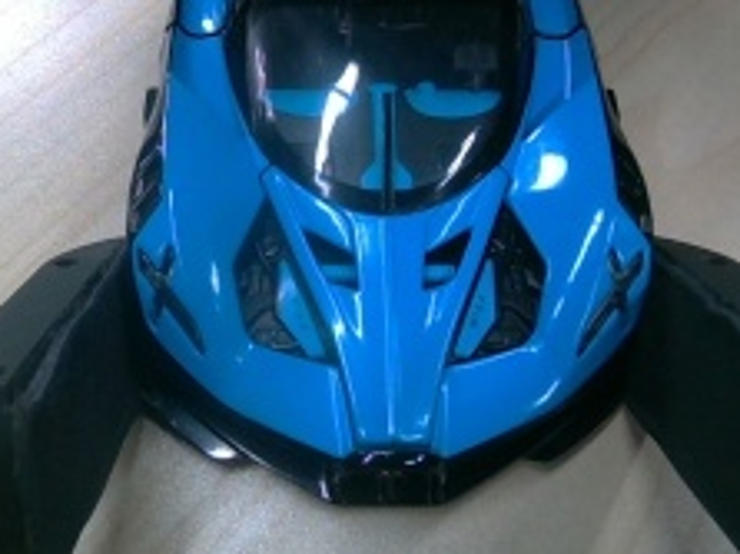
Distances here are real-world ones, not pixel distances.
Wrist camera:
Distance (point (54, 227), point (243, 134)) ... 5.0 centimeters.
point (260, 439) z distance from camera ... 8.0 centimeters.
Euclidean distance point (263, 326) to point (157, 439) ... 2.4 centimeters.
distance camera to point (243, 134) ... 8.3 centimeters.
